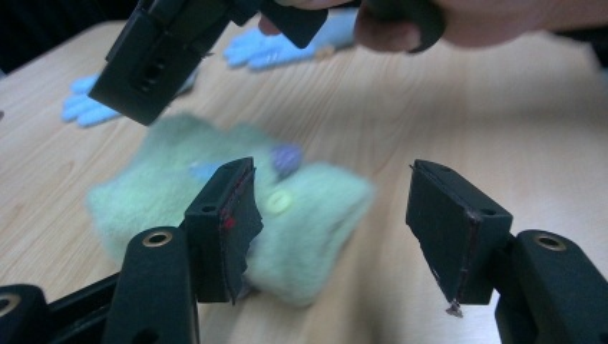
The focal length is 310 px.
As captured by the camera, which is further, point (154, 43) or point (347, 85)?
point (347, 85)

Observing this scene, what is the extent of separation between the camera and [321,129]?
0.212 m

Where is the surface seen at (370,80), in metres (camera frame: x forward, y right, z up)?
(0.244, 0.052, 0.072)

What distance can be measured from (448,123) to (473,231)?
14.3 cm

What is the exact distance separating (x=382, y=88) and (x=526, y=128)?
0.320 ft

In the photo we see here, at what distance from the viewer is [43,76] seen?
0.368 meters

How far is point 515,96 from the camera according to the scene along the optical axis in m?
0.203

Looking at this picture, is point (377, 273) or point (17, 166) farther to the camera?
point (17, 166)

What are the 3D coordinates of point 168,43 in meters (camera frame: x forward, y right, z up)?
(0.107, -0.047, 0.045)

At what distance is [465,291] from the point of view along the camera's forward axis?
7.5cm

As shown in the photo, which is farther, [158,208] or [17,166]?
[17,166]

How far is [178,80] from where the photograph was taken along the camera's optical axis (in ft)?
0.382

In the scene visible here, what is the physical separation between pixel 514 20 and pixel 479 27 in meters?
0.013

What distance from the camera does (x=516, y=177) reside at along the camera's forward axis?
15.9cm

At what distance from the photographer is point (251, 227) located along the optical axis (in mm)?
98

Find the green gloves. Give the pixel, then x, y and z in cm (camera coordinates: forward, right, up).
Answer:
[301, 215], at (13.5, -0.1, -1.9)

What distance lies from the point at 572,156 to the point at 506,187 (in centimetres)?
4.3

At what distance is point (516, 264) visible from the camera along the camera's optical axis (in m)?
0.065
